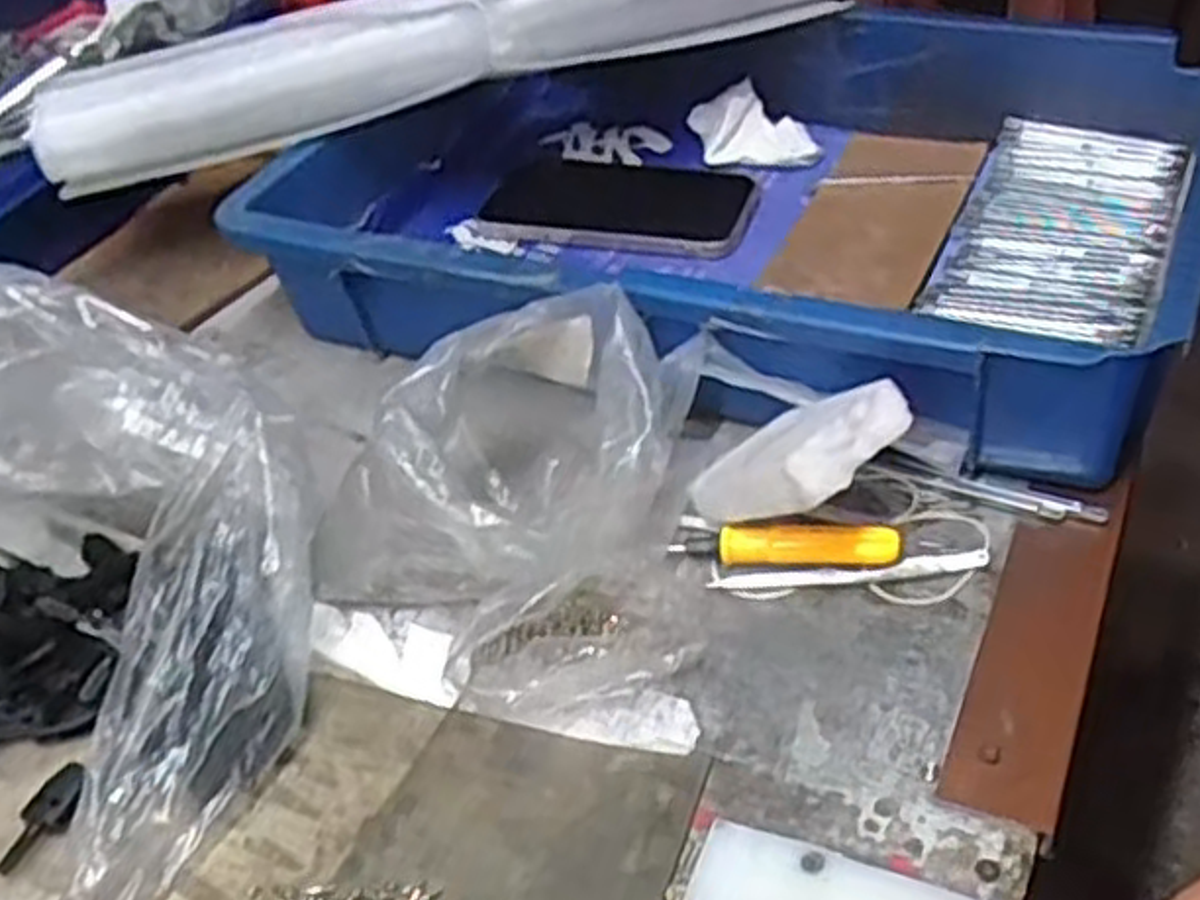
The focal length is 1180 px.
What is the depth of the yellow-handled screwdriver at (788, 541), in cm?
46.7
